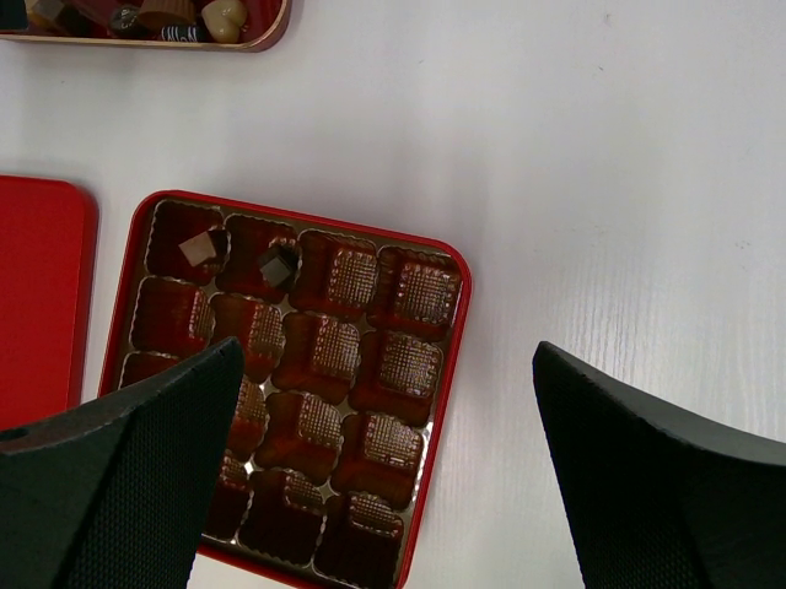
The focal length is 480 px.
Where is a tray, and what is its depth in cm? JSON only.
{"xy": [350, 344], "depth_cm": 27.3}
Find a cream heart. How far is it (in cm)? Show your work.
Position in the image: (219, 21)
Opposite edges: (204, 21), (245, 21)
Apparent span = 245 - 204 = 41 px
Physical span ≈ 2.5 cm
Distance = focal length · physical span / apparent span = 480 · 2.5 / 41 = 29.3 cm
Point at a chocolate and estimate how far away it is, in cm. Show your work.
Position in the image: (184, 33)
Opposite edges: (161, 33), (206, 33)
Apparent span = 206 - 161 = 45 px
Physical span ≈ 2.9 cm
Distance = focal length · physical span / apparent span = 480 · 2.9 / 45 = 30.9 cm
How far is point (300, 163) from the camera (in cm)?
29.9
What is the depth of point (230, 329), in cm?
27.8
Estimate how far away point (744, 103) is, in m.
0.253
